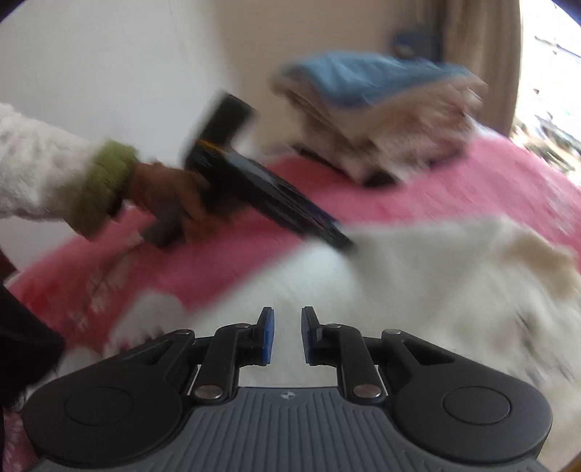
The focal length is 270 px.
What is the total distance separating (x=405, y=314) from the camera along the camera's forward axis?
21.4 cm

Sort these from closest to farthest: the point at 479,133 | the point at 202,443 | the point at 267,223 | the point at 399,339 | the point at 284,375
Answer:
1. the point at 202,443
2. the point at 399,339
3. the point at 284,375
4. the point at 267,223
5. the point at 479,133

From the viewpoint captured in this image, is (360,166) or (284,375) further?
(360,166)

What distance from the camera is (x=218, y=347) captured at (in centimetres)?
7.7

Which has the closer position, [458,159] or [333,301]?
[333,301]

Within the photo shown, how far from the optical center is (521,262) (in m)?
0.23

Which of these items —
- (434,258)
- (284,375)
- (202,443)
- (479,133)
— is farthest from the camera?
(479,133)

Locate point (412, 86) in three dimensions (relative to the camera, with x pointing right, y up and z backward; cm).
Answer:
(16.0, 21.9, -28.6)

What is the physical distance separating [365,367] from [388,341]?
0.02m

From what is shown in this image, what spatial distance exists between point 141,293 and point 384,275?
0.843ft

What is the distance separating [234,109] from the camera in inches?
10.07

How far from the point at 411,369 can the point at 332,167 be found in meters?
0.37

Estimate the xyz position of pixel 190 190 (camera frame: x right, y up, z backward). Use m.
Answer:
(-0.103, 0.060, -0.251)

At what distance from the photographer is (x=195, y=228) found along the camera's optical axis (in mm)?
267

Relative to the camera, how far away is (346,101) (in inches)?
11.60

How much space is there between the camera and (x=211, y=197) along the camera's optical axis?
0.26 metres

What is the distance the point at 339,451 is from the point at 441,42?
1558mm

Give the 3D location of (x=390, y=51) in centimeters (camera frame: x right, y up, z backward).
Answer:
(52.2, 106.6, -108.6)

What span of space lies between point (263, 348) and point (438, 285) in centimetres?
20.5

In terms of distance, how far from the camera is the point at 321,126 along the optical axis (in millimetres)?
388

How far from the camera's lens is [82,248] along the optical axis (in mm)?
335

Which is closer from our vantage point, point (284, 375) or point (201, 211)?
point (284, 375)

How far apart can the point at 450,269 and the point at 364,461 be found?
0.819 ft
